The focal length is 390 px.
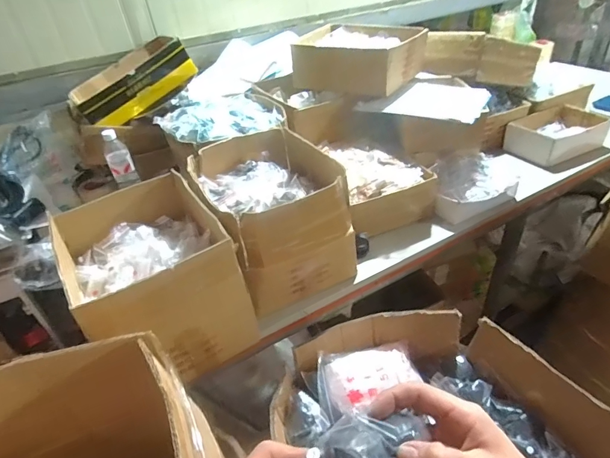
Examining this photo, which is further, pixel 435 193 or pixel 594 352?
pixel 594 352

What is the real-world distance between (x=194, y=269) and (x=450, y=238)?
63.2 cm

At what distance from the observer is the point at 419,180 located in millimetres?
925

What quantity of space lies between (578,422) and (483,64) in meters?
1.002

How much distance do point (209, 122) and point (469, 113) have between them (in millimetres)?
644

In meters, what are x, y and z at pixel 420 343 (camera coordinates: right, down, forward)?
(0.240, 0.237, 0.803)

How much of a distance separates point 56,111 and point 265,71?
674mm

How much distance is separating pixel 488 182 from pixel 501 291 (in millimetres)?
691

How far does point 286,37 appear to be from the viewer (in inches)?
55.46

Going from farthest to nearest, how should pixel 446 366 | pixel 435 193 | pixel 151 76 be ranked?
pixel 151 76
pixel 435 193
pixel 446 366

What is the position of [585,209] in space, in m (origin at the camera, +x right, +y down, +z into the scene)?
(1.118, -0.078, 1.542)

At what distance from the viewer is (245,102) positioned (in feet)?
3.547

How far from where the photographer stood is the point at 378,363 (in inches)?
30.12

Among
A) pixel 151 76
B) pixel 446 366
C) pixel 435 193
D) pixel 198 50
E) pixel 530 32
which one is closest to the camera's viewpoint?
pixel 446 366

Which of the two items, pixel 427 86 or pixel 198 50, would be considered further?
pixel 198 50

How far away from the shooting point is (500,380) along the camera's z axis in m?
0.757

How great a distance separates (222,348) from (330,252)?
0.882 feet

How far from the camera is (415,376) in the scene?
0.750 m

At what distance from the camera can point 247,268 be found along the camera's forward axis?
27.36 inches

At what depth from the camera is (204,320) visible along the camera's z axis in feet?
2.082

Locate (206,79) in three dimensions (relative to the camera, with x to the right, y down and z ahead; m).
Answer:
(-0.314, -0.479, 1.240)

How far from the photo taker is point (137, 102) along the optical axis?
43.75 inches
